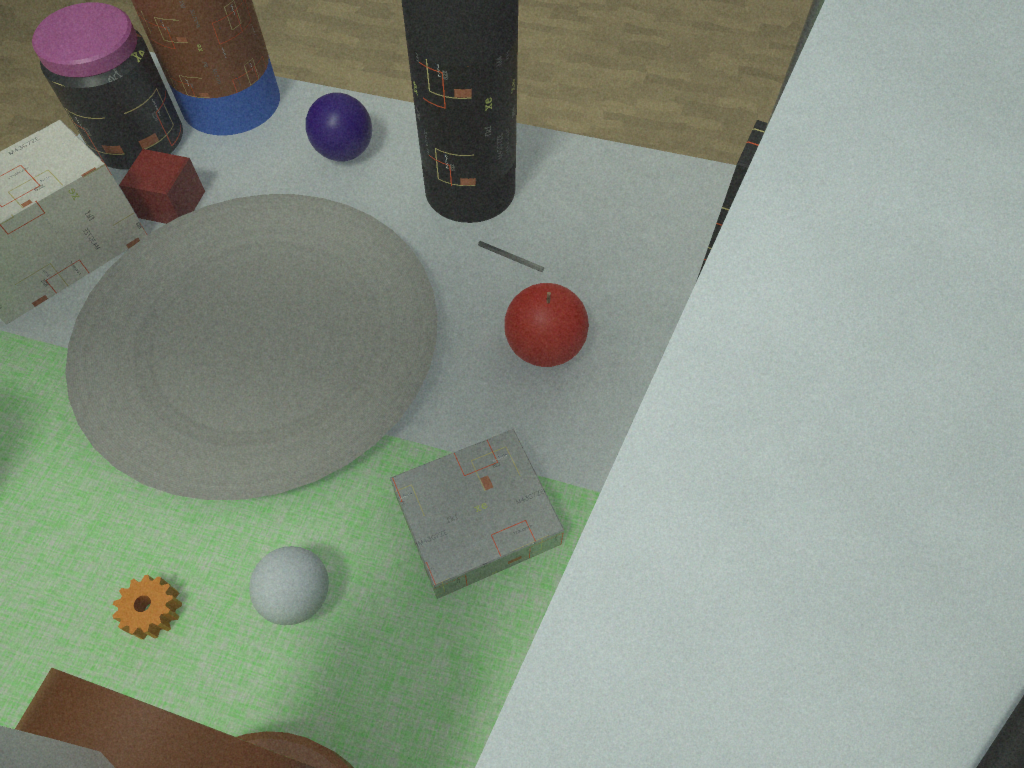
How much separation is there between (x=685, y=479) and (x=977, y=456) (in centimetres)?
6.8

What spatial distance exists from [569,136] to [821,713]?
0.608 meters

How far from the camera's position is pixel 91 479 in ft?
1.721

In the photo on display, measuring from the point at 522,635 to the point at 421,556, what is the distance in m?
0.078

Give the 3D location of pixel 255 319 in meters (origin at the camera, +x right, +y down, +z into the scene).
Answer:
(-0.191, -0.048, 0.585)

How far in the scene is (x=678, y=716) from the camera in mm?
152

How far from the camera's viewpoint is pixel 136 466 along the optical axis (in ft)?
1.682

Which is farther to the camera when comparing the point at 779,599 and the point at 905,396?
the point at 905,396

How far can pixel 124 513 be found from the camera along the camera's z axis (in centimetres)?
51.3

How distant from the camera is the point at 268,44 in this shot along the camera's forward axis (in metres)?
1.835

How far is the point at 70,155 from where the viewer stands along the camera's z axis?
1.849 ft

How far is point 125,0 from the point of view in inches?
75.31

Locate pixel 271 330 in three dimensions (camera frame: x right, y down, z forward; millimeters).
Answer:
(-178, -40, 580)

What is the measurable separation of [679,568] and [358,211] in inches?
20.22

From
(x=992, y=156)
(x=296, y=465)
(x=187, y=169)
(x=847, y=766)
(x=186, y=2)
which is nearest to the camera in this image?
(x=847, y=766)

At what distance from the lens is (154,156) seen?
61.9cm

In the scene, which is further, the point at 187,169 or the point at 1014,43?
the point at 187,169
